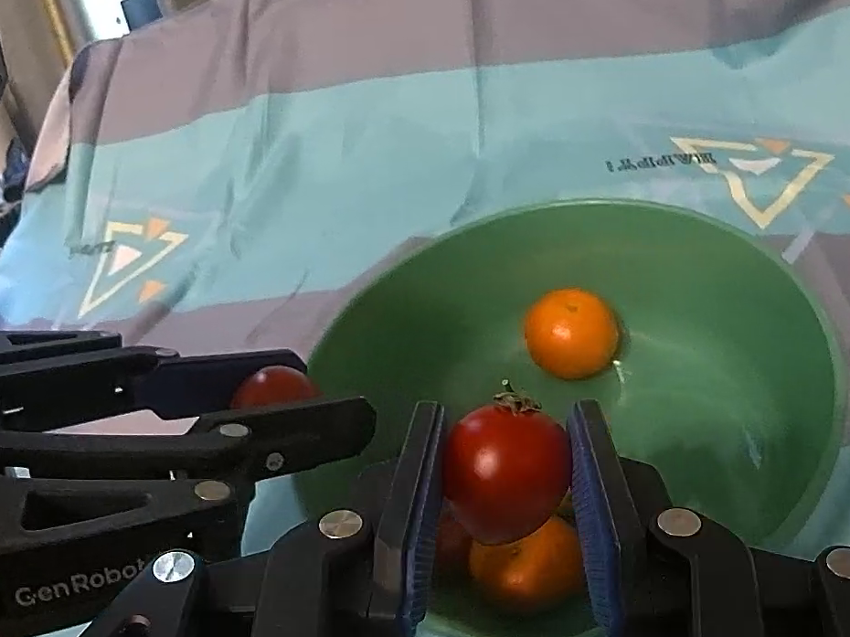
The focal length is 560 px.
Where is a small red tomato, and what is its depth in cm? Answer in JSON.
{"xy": [507, 460], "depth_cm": 10.6}
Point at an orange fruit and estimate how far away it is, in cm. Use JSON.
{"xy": [573, 332], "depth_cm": 26.5}
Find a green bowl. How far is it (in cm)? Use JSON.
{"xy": [726, 377], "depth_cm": 24.4}
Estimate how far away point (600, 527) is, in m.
0.08
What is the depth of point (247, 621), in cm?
6.0
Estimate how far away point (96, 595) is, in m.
0.06
